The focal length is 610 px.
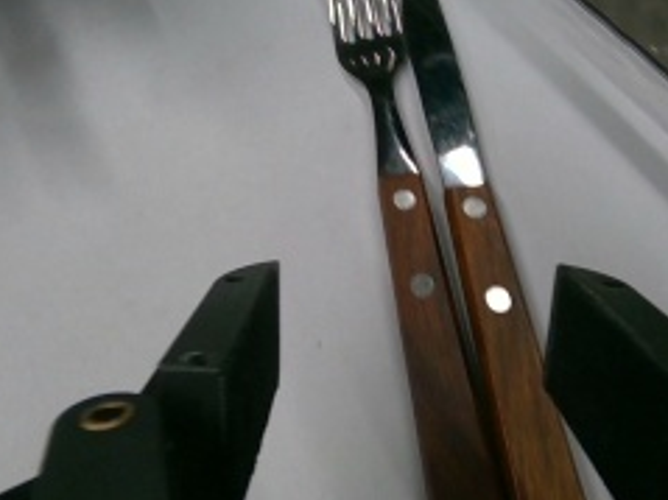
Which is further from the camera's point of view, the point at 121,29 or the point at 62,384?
the point at 121,29

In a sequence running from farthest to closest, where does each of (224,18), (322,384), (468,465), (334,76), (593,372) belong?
(224,18), (334,76), (322,384), (468,465), (593,372)

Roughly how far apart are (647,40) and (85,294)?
185 millimetres

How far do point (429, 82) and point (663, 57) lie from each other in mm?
70

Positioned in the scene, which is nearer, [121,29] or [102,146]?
[102,146]

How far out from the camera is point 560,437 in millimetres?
128

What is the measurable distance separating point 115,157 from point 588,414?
0.172 m

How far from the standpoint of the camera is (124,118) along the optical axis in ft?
0.703

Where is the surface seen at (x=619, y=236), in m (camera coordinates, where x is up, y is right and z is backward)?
(0.004, 0.076, -0.160)

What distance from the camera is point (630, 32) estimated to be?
7.37 inches

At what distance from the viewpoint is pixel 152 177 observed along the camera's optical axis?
0.199 meters

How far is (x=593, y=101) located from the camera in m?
0.183

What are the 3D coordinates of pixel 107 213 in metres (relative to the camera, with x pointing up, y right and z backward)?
(0.011, -0.071, -0.194)

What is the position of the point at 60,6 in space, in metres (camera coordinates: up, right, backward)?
(0.100, -0.112, -0.254)

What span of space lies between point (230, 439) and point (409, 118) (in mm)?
143

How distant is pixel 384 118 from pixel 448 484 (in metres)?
0.111

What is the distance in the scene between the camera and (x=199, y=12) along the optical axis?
237 millimetres

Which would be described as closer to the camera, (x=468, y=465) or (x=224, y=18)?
(x=468, y=465)

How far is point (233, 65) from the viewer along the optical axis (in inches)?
8.60

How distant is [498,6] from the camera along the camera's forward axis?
0.211 m

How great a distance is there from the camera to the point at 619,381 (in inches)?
3.00

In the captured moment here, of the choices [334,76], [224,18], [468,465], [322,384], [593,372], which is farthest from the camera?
[224,18]
